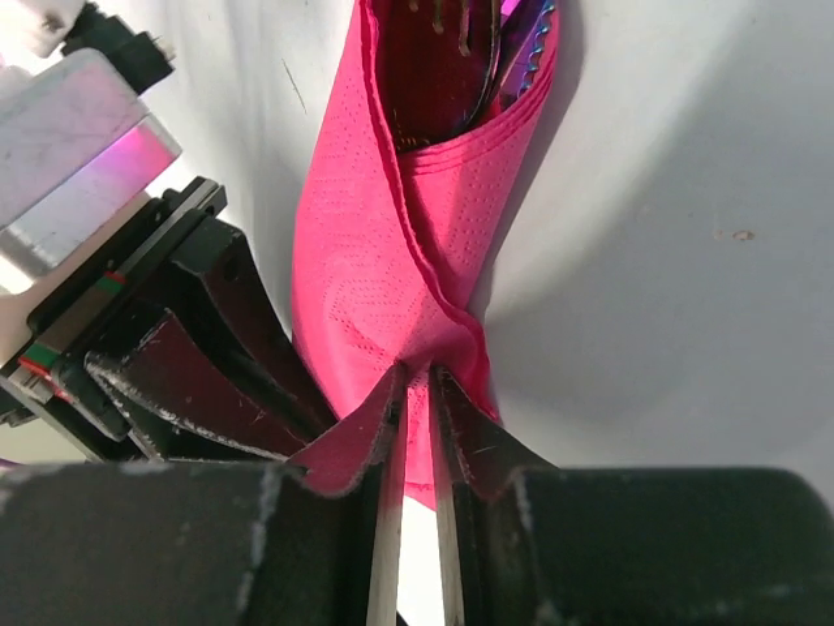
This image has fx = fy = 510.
Estimate the distance from the camera to the pink sheet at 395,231. Answer in centimeters. Return JSON.
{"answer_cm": 11.6}
Measure how far the fork at 438,59 is from the gripper's fingertips. Answer in centimeters. Return JSON.
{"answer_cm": 8.5}
